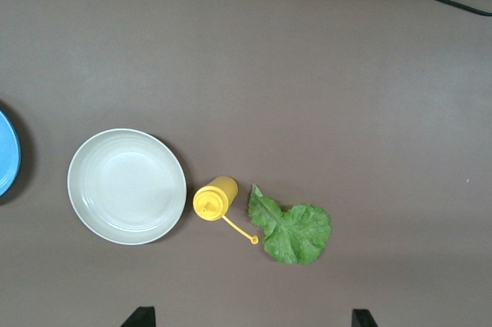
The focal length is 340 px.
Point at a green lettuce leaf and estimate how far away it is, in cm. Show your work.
Position in the image: (297, 232)
Edge pixels: (250, 217), (325, 243)
Size in the image = √((325 - 250)² + (243 - 217)²) = 79 px
Physical size ≈ 14.0 cm
Depth = focal length × physical size / size in the image = 340 × 14.0 / 79 = 60.3 cm
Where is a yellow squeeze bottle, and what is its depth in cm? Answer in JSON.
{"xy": [212, 202], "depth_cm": 43.4}
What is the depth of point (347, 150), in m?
0.574
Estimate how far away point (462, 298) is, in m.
0.627
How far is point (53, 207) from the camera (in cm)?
58.3
